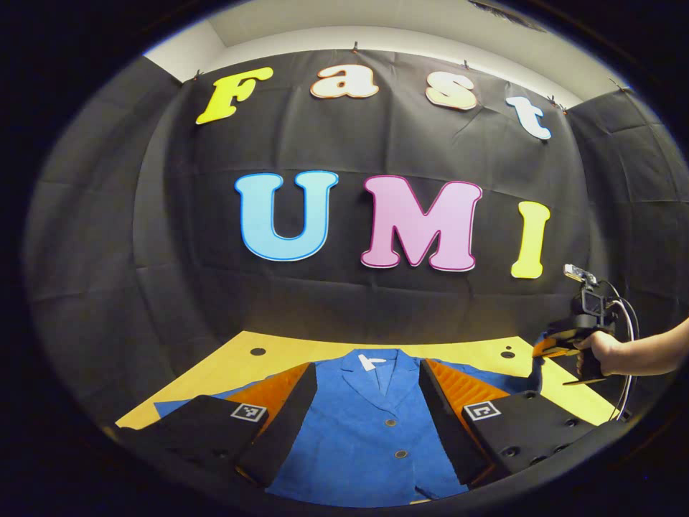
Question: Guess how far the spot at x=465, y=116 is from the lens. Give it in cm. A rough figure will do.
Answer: I'd say 51 cm.

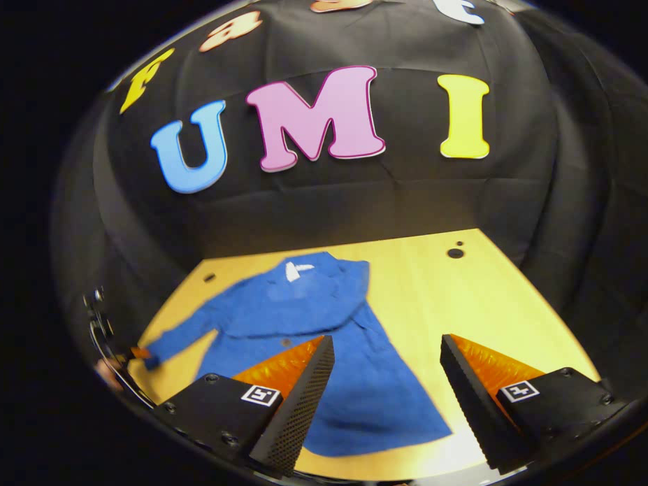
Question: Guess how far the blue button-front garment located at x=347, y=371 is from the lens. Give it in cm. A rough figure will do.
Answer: I'd say 33 cm.

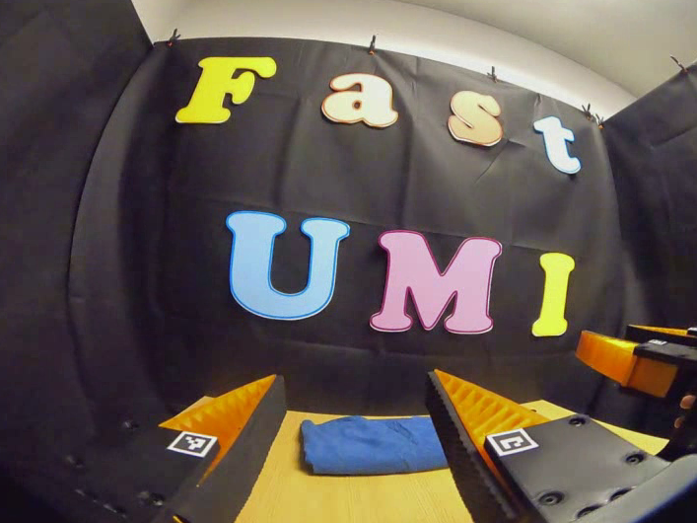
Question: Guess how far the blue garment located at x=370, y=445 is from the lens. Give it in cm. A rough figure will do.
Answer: I'd say 55 cm.

